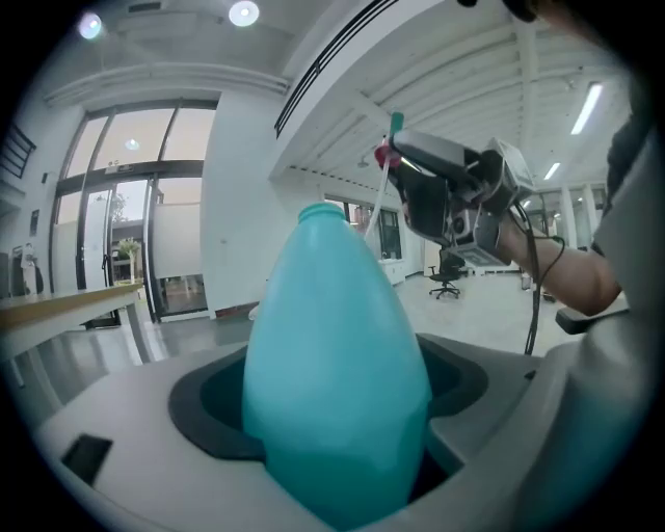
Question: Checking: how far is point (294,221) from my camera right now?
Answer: From the viewpoint of this photo, point (294,221) is 2.79 m away.

